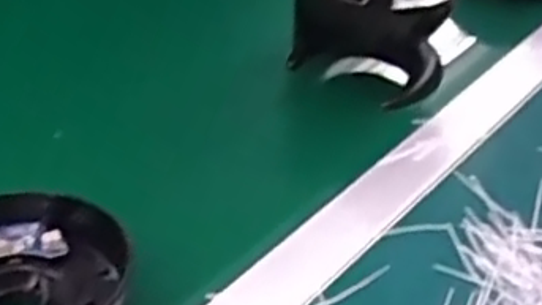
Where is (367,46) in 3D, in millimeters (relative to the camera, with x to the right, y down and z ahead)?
(71, -77, 683)

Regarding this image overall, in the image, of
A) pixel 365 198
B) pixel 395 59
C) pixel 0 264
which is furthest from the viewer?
pixel 395 59

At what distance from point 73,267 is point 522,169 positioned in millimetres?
293

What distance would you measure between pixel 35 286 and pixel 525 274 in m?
0.265

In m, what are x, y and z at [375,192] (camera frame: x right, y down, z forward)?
(0.064, 0.024, 0.576)

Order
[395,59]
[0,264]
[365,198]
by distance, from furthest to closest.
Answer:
[395,59] → [365,198] → [0,264]

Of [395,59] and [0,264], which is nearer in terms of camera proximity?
[0,264]

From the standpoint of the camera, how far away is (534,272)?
525 mm

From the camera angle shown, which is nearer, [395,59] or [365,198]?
[365,198]

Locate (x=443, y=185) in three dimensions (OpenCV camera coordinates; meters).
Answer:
(0.109, 0.021, 0.589)

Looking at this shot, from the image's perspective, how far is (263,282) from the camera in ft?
1.720

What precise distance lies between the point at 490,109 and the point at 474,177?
10.4 cm

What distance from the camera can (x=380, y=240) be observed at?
540mm

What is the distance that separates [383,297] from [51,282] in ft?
0.569

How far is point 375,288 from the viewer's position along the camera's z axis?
504 millimetres

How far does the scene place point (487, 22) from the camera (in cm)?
79.8

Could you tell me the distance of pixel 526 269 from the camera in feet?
1.730

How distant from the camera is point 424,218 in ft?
1.844

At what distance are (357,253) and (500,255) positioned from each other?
3.23 inches

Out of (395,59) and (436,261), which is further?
(395,59)

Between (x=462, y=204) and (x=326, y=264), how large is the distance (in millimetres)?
102

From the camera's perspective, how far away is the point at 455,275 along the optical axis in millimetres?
521

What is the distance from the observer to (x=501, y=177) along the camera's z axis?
1.987 ft
